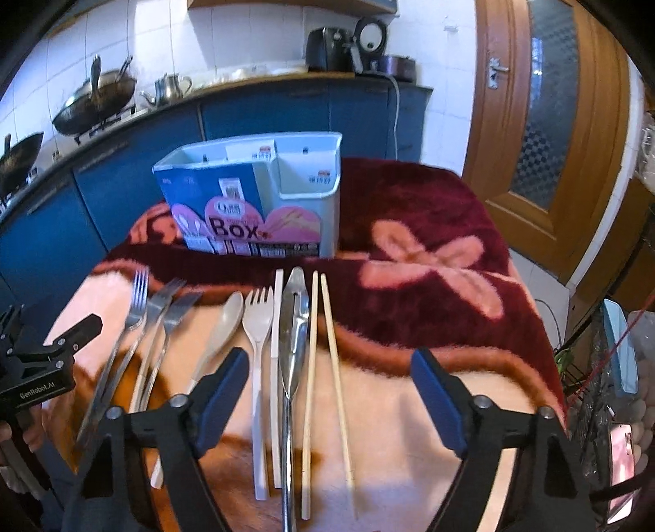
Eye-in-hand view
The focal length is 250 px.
estimated 3D distance, the cream plastic fork at (257, 327) to the flat white stick at (276, 368) ... 3.8 cm.
the cream plastic fork at (257, 327) depth ... 18.2 cm.
nearest pick (the point at (247, 258), the point at (181, 350)) ... The point at (181, 350).
the matte beige spoon at (222, 327) observed depth ... 18.0 cm.
z offset the flat white stick at (276, 368) from the point at (170, 410) ... 9.6 cm.
distance camera to the point at (387, 381) ... 15.4 cm.
the point at (522, 301) z distance from camera ... 19.2 cm.
